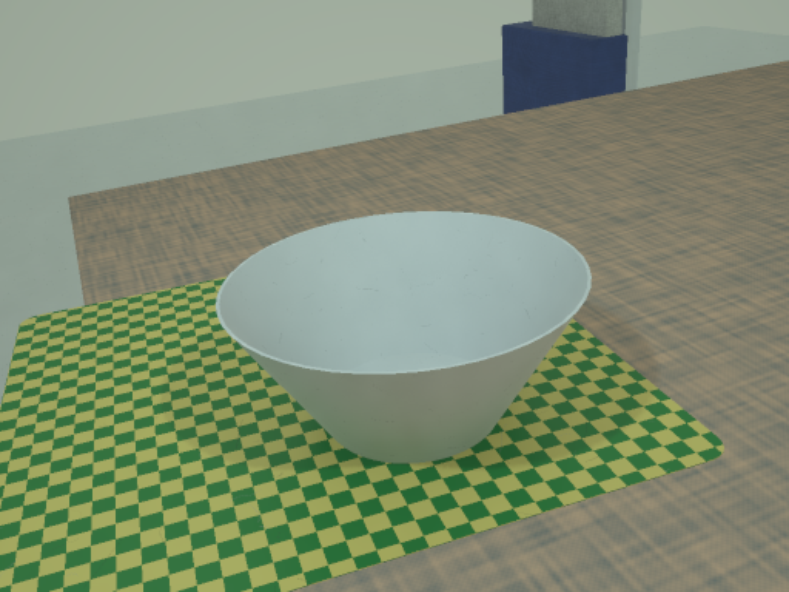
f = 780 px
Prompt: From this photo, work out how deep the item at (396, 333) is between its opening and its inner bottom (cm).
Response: 6.8 cm

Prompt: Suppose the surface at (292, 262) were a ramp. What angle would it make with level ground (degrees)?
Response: 61 deg

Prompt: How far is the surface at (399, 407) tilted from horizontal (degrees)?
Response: 60 deg

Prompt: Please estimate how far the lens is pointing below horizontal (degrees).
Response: 26 deg

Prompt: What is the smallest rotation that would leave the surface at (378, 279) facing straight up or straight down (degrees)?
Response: 61 deg

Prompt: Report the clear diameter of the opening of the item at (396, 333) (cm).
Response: 16.7 cm

